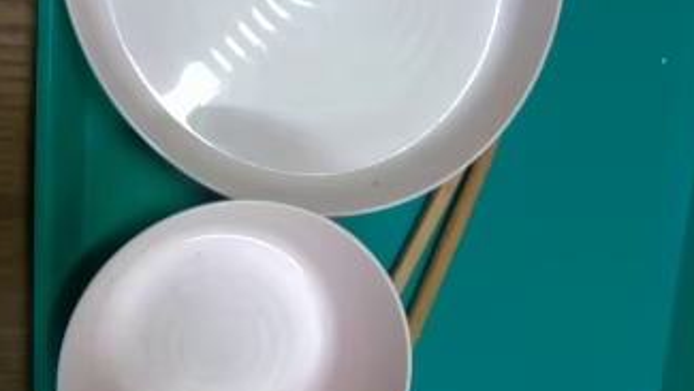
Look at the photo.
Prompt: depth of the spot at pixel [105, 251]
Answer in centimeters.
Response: 24.7 centimeters.

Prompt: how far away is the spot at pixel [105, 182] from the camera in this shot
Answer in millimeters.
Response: 246 millimeters.

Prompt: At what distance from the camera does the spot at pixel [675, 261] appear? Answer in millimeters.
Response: 343 millimeters.

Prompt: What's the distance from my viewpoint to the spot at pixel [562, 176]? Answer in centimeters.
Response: 31.7 centimeters.

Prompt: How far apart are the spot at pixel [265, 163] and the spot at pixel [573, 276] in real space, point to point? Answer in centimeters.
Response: 15.3 centimeters.

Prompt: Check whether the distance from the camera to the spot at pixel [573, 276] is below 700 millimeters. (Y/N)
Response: Y.

